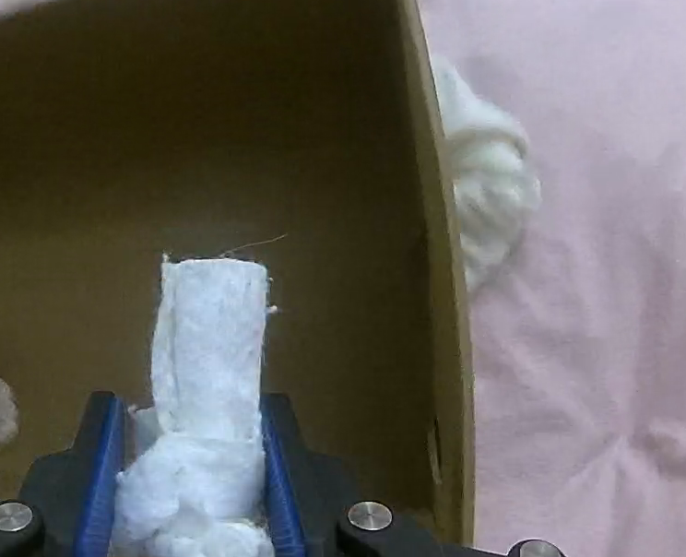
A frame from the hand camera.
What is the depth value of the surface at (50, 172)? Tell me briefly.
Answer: Around 0.253 m.
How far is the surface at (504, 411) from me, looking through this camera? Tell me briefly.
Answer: Close to 0.228 m.
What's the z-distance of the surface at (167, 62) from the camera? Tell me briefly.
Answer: Roughly 0.204 m from the viewpoint.
